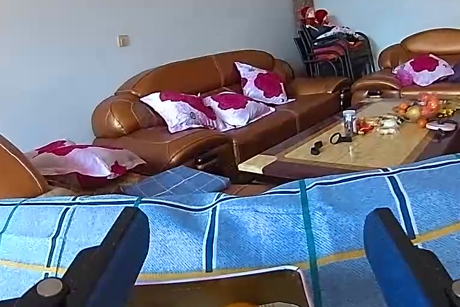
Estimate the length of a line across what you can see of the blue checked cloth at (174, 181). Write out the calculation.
Actual span: about 39.8 cm
Edge pixels: (125, 186), (222, 177)
Span in the image = sqrt((222 - 125)^2 + (186 - 177)^2) = 97 px
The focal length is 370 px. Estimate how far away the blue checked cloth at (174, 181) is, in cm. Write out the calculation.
Depth = focal length * actual span / span in the image = 370 * 39.8 / 97 = 151.8 cm
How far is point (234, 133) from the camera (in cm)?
225.7
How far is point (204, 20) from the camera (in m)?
3.31
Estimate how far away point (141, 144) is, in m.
2.03
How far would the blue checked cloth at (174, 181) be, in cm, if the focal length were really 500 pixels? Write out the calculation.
Depth = focal length * actual span / span in the image = 500 * 39.8 / 97 = 205.2 cm
